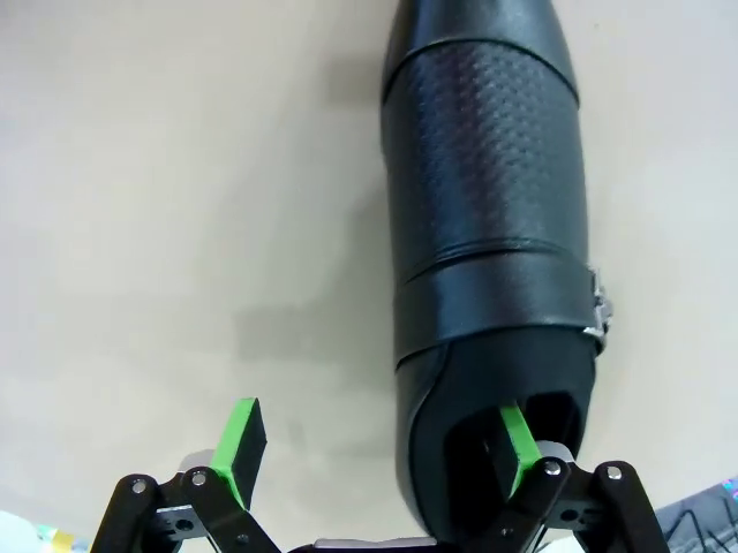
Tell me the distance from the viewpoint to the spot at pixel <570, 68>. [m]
The camera is 0.137 m from the spot at pixel <570, 68>.

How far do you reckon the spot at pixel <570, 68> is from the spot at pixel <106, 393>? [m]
0.287 m

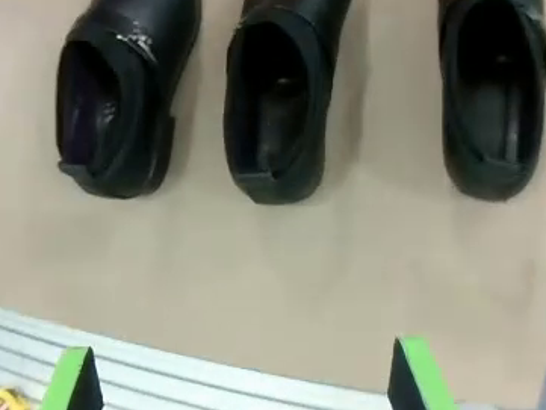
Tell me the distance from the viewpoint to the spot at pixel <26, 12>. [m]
The camera is 0.524 m from the spot at pixel <26, 12>.

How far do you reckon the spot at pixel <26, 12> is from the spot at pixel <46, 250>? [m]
0.256 m

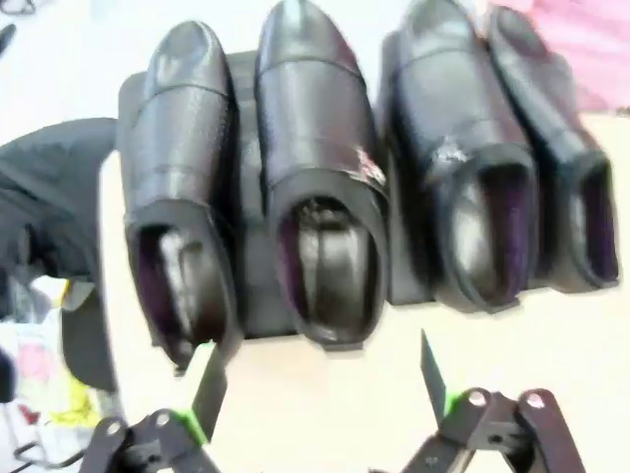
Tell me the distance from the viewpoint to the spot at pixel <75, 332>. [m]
The camera is 0.831 m from the spot at pixel <75, 332>.

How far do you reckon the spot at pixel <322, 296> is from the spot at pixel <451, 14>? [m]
0.247 m

